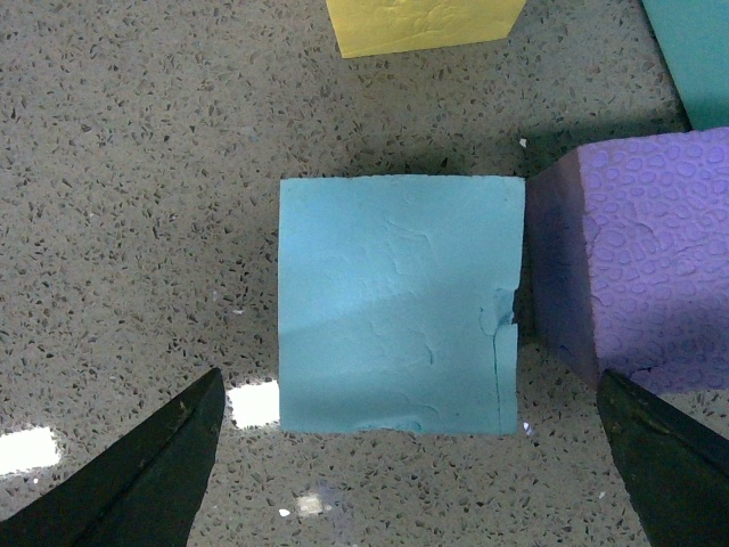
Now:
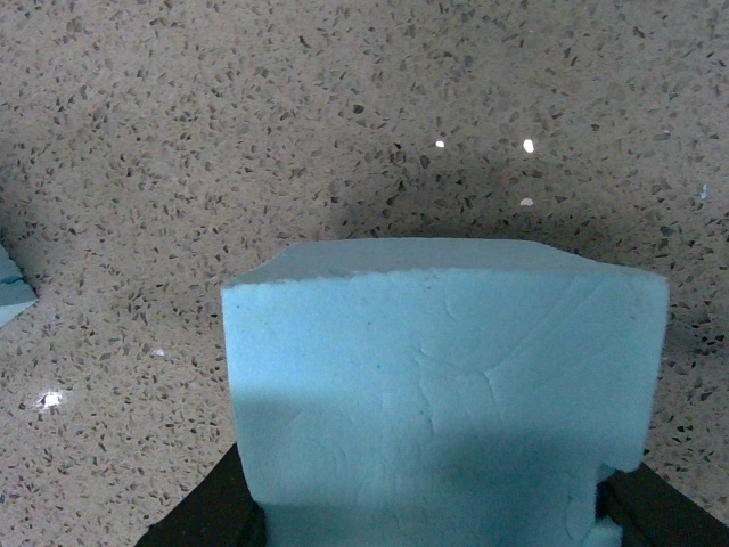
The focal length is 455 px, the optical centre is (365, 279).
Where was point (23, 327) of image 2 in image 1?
out of view
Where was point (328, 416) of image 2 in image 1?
moved
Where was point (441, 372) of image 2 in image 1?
moved
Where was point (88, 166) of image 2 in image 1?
out of view
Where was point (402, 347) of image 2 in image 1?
moved
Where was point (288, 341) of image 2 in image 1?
moved
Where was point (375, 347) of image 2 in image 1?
moved
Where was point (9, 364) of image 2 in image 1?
out of view
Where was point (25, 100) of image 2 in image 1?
out of view
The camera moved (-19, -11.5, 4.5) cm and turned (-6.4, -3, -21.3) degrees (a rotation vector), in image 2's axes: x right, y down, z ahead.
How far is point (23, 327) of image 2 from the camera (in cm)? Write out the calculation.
Match in image 1: out of view, so can't triangulate
Depth by eye: about 14.5 cm
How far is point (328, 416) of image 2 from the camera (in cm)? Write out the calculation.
Match in image 1: it moved, so can't triangulate
Depth by eye: about 6.1 cm
